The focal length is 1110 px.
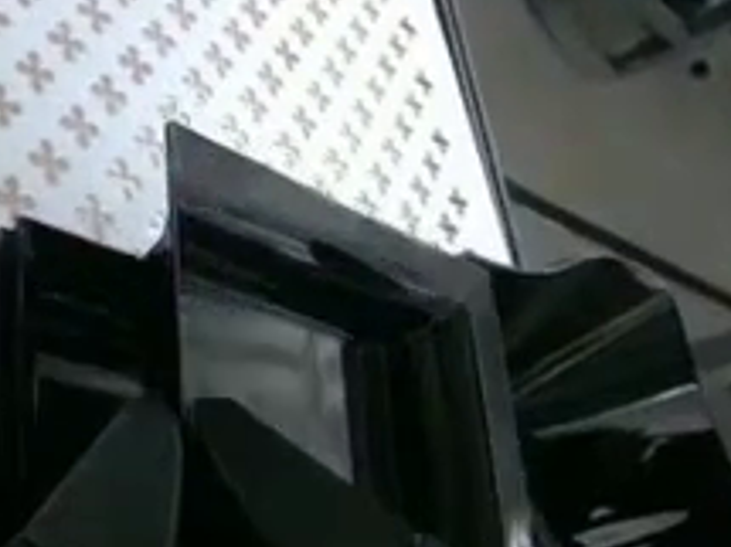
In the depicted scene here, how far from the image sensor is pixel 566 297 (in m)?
0.224

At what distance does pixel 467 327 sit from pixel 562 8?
360.5cm

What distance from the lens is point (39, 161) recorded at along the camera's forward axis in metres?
0.159

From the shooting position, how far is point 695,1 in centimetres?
379.8

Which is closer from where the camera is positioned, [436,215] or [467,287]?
[467,287]

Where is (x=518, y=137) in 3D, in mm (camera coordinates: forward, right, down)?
(3010, 373, -349)

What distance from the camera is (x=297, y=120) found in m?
0.223

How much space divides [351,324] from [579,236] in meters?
2.997

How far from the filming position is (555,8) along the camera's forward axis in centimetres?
359.9

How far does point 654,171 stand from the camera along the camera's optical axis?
376.9 cm

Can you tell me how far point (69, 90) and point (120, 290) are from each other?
2.29 inches

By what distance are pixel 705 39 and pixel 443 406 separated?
387.1cm

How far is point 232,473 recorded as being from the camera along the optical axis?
0.297 ft

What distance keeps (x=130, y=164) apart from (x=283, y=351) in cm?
5.5

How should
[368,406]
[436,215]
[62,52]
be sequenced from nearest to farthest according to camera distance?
[368,406] < [62,52] < [436,215]

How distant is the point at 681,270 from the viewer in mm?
3619

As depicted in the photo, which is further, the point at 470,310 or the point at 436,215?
the point at 436,215

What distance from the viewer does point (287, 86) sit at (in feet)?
0.735

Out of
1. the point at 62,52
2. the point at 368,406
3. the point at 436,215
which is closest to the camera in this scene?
the point at 368,406

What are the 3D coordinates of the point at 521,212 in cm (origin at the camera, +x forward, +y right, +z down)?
(286.0, 36.2, -14.9)

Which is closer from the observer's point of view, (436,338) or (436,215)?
(436,338)

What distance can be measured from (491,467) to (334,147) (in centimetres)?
10.0

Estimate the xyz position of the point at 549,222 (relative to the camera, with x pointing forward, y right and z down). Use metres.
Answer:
(2.971, 0.441, -0.128)
